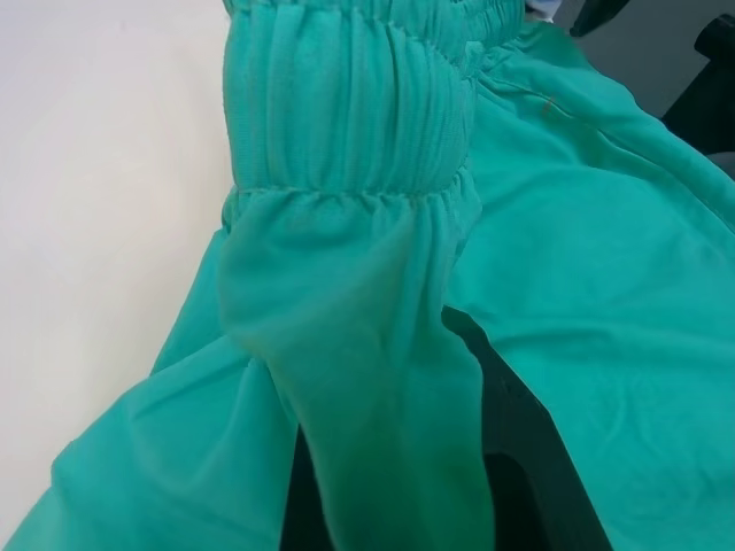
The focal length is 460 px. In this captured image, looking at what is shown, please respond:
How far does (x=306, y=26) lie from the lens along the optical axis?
0.065m

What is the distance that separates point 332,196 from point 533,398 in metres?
0.043

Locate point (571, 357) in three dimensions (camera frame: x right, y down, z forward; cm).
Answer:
(4.8, 1.9, 10.6)

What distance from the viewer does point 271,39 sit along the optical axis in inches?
2.55

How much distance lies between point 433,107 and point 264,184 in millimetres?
29

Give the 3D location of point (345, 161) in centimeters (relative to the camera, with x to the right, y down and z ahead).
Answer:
(-0.3, -1.8, 7.0)

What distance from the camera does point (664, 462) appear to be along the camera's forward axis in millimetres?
97

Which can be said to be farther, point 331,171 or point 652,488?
point 652,488

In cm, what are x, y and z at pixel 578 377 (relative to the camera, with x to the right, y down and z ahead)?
(4.9, 2.3, 10.5)

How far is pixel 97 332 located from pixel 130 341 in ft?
0.053

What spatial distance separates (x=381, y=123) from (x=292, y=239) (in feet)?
0.074

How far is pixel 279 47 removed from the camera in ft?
0.211

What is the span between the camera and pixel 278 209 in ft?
0.228

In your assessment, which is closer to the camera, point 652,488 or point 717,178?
point 652,488

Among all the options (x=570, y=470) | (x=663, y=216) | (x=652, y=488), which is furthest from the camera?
(x=663, y=216)

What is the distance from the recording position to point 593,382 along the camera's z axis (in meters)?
0.105

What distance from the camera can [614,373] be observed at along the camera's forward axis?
10.6 cm

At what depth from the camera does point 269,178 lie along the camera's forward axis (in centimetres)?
7.0

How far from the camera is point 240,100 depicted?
67mm

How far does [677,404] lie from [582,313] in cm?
2.9

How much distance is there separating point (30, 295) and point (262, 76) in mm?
165

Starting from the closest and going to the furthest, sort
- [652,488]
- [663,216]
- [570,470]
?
[570,470]
[652,488]
[663,216]

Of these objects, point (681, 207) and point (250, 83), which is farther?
point (681, 207)
